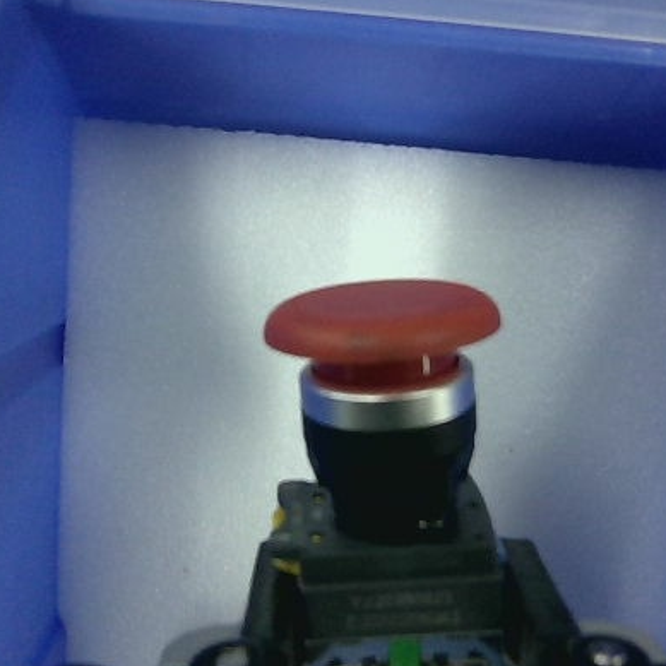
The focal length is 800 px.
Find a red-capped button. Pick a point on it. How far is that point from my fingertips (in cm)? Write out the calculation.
Where the fingertips would meet: at (395, 588), depth ≈ 16.0 cm
Red-capped button: at (370, 334), depth ≈ 12.9 cm
Ahead = object depth - fingertip depth = 12.9 - 16.0 = -3.1 cm
Right of the fingertips ≈ -0.6 cm
Down from the fingertips ≈ -5.2 cm
Total distance = √(ahead² + right² + down²) = √((-3.1)² + (-0.6)² + (-5.2)²) = 6.1 cm
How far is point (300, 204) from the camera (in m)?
0.207
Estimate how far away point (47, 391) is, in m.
0.198
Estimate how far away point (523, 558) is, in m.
0.146
